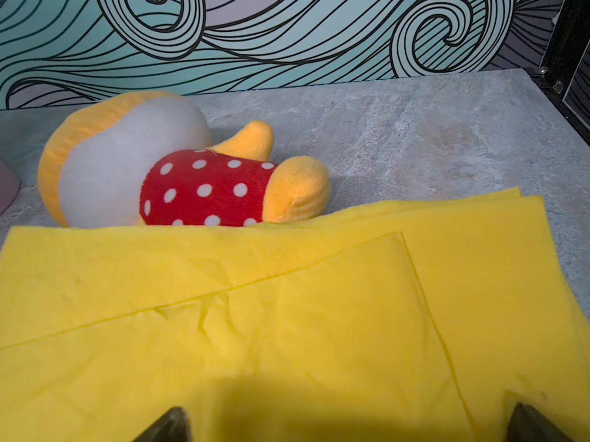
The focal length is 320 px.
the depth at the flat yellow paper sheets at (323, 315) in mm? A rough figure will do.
110mm
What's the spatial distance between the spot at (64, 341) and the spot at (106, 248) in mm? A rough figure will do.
32mm
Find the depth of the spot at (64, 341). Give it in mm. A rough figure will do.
121mm
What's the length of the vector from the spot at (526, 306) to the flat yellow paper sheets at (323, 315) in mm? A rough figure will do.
64mm
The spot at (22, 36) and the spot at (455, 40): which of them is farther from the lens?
the spot at (22, 36)
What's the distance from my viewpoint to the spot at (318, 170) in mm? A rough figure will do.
180mm
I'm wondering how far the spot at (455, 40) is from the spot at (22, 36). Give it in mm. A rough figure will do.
504mm
